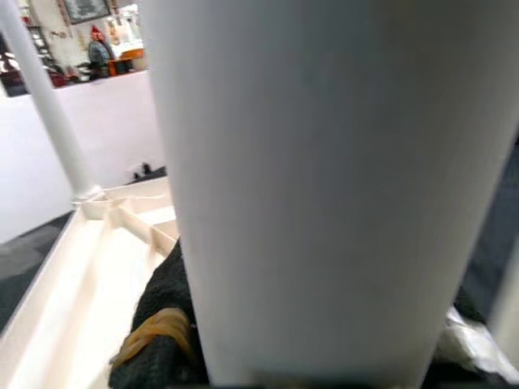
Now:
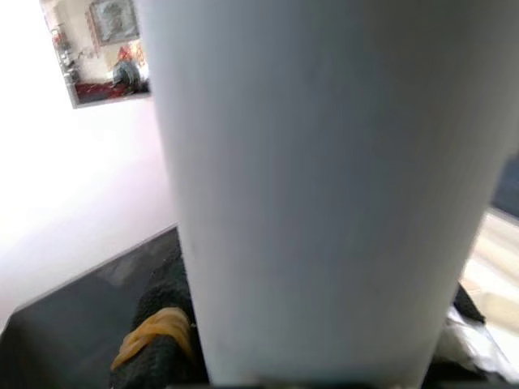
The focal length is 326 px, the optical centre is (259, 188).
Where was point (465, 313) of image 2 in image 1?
on the gripper
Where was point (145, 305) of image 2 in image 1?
on the gripper
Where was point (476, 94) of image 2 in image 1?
out of view
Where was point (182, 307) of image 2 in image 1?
on the gripper
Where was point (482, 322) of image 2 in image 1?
on the gripper
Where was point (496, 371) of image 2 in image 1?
on the gripper
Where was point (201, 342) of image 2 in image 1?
on the gripper
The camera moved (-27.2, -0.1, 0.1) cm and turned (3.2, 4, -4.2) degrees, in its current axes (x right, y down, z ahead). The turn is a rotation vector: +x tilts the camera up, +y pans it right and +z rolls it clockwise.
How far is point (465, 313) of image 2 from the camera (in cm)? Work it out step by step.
In image 1: it moves with the camera, so can't triangulate
Depth by eye ≈ 6.8 cm
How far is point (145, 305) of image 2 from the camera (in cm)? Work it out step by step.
In image 1: it moves with the camera, so can't triangulate
Depth by eye ≈ 7.1 cm
